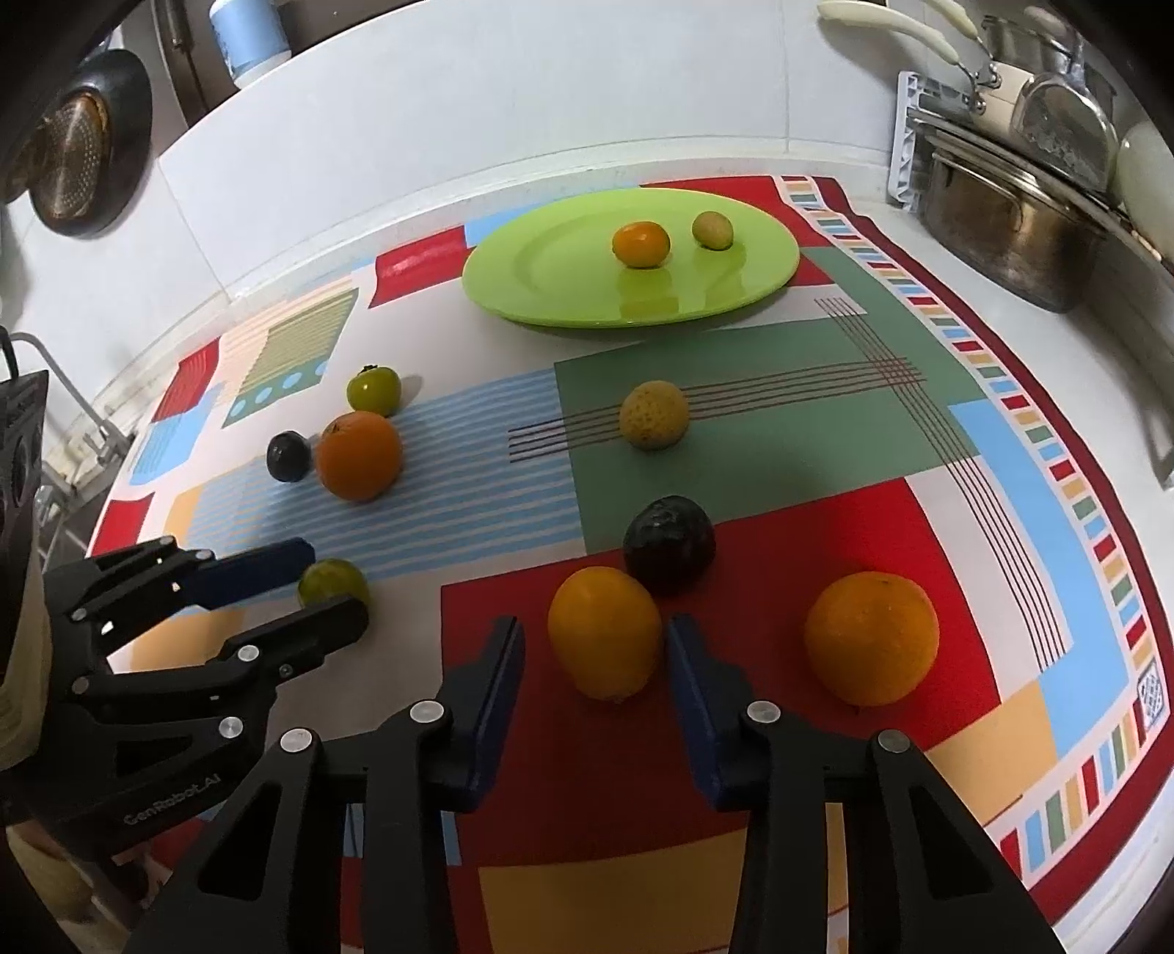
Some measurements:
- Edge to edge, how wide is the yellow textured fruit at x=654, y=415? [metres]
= 0.026
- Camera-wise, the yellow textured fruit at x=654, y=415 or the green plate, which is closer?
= yellow textured fruit
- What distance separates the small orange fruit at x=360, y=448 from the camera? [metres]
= 0.168
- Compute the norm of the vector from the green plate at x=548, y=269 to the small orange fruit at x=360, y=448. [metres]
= 0.182
